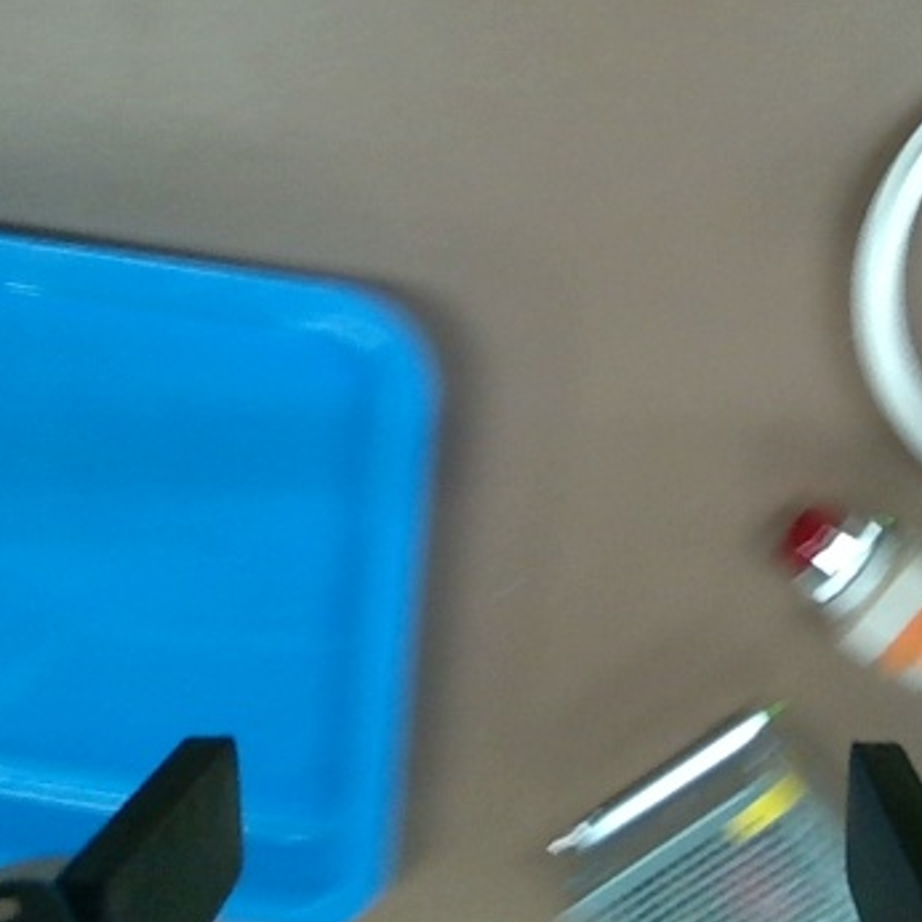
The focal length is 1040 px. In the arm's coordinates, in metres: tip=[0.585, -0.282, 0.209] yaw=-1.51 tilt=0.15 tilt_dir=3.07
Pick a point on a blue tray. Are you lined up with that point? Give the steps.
Blue tray: at (86, 502)
Spot straight below the gripper: (591, 434)
Offset right in the picture ≈ -0.193 m
Offset up in the picture ≈ -0.024 m
Picture right, in the arm's axes = (cos(yaw), sin(yaw)) = (cos(-1.51), sin(-1.51)) = (0.061, -0.998)
Picture up, in the arm's axes = (-sin(yaw), cos(yaw)) = (0.998, 0.061)
Move = offset right * picture right + offset up * picture up = -0.193 * (0.061, -0.998) + (-0.024) * (0.998, 0.061) = (-0.036, 0.191) m
New position = tip + move = (0.585, -0.282) + (-0.036, 0.191) = (0.549, -0.091) m
Length of the move = sqrt((-0.036)^2 + 0.191^2) = 0.194 m
Lined up (within 0.02 m)? 0.194 >= 0.02, so no
